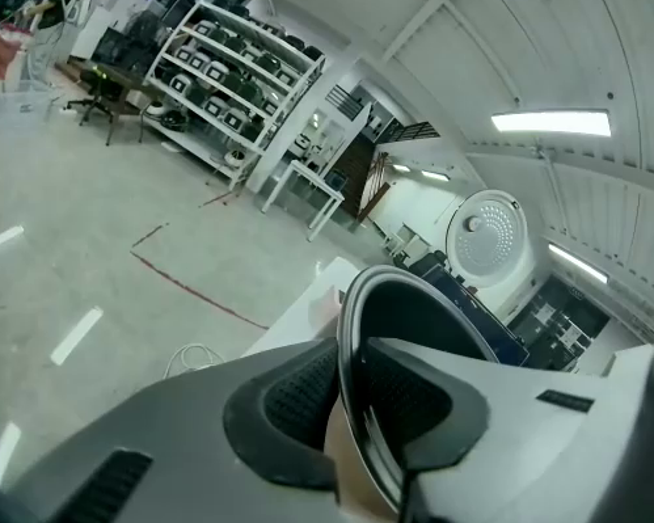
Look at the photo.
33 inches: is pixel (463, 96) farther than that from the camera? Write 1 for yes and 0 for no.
1

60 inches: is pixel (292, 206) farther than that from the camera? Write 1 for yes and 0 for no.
1

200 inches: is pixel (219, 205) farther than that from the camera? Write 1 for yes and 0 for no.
0

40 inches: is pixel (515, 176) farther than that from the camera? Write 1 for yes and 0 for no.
1

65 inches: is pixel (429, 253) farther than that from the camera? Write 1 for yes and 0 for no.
1

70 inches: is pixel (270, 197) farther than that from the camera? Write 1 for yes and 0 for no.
1

